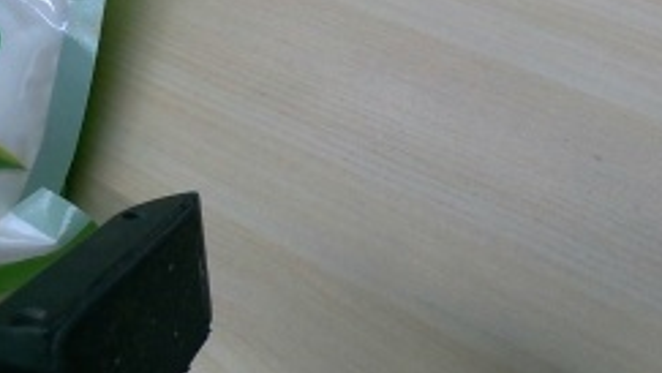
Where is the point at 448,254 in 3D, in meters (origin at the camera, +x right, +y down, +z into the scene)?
(0.033, 0.019, 0.161)

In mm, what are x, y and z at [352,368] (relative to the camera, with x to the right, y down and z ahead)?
(6, 48, 157)

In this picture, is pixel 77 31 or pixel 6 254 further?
pixel 77 31

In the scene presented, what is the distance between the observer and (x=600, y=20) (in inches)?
6.83

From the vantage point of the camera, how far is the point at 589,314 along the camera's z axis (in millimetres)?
145

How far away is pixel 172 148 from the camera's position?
0.198 meters

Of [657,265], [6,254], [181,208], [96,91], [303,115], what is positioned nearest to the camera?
[181,208]

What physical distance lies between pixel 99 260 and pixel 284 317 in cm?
9.7

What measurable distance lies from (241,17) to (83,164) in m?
0.071

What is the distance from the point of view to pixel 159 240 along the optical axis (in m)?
0.082

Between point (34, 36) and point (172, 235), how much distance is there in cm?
12.6

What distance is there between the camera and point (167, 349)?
84mm

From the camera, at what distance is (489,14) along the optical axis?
7.28 inches

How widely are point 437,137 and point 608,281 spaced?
6.3cm

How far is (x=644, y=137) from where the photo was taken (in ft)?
0.515

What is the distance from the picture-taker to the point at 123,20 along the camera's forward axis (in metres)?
0.225

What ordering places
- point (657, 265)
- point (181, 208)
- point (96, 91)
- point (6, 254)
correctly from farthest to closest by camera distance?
point (96, 91) > point (6, 254) > point (657, 265) > point (181, 208)

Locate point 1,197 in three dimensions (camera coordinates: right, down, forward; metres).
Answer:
(-0.085, 0.003, 0.168)

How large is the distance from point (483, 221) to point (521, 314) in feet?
0.090

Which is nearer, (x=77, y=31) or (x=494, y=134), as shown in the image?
(x=494, y=134)

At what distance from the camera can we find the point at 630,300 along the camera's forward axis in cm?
14.3

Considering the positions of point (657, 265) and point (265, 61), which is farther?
point (265, 61)
